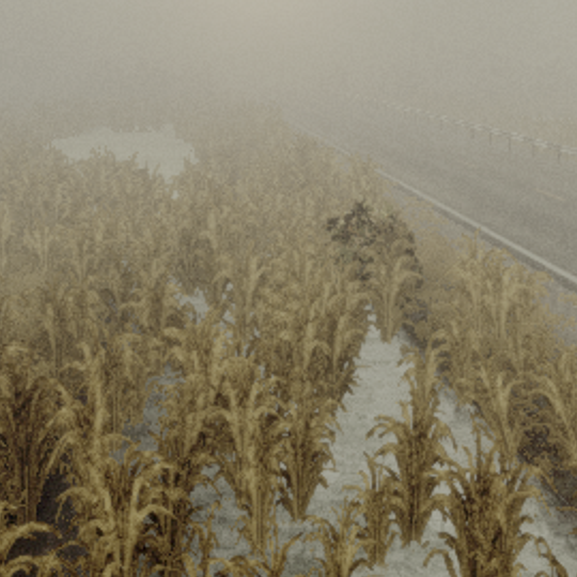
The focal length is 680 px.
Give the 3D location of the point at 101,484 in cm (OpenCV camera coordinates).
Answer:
(-164, 164, 668)

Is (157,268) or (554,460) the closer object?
(554,460)

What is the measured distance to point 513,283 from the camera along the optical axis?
10.6 metres

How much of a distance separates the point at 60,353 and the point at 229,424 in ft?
12.3

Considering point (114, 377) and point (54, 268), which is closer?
point (114, 377)

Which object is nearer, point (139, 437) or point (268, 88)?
point (139, 437)

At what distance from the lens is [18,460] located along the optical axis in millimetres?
7953

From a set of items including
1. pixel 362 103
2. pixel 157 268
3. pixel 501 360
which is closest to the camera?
pixel 501 360

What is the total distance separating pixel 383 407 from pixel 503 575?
4.53 meters

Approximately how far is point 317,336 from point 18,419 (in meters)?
3.88

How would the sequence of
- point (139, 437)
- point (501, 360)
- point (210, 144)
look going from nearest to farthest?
point (139, 437) < point (501, 360) < point (210, 144)

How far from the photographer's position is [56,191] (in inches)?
716

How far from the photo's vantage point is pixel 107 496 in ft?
21.2

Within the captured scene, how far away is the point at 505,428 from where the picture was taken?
352 inches

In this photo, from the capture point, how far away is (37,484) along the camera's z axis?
8.57m

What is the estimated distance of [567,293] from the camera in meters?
13.7

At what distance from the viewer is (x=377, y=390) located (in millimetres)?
11072

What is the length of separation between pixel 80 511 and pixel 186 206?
32.5 feet

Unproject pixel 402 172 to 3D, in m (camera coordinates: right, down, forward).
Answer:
(4.34, -4.48, 25.23)
